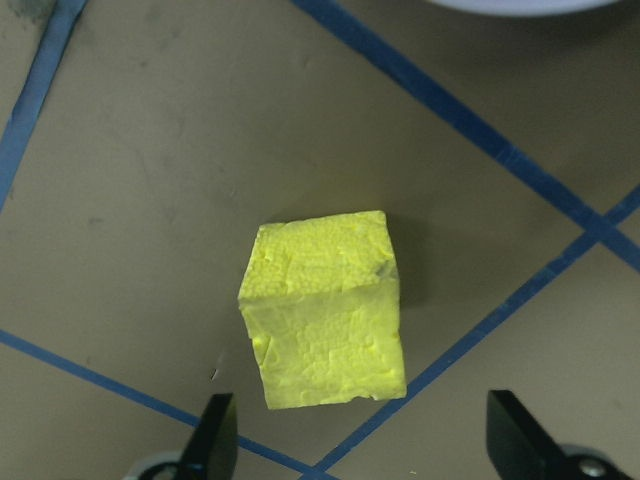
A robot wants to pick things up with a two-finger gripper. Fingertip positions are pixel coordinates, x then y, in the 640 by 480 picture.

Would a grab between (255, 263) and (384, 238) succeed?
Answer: No

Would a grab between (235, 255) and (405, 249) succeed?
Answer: Yes

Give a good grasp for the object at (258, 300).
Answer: [[234, 323], [429, 303]]

